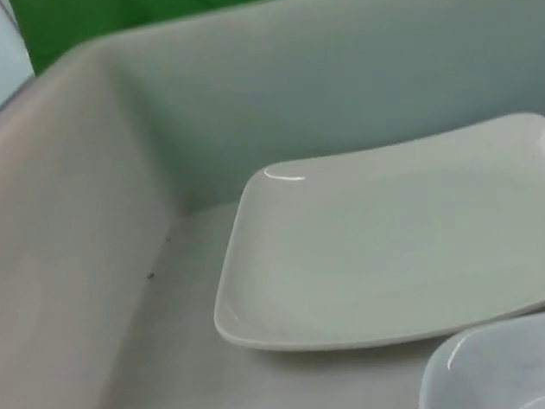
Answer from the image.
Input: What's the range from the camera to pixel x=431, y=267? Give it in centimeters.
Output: 45.8 centimeters.
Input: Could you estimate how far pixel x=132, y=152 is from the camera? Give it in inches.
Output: 23.0 inches.
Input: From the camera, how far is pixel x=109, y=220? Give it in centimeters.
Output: 52.1 centimeters.
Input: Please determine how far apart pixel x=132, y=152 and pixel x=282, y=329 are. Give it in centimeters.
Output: 21.3 centimeters.
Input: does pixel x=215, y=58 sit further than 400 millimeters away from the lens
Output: Yes.
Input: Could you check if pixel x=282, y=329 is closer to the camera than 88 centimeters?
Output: Yes.
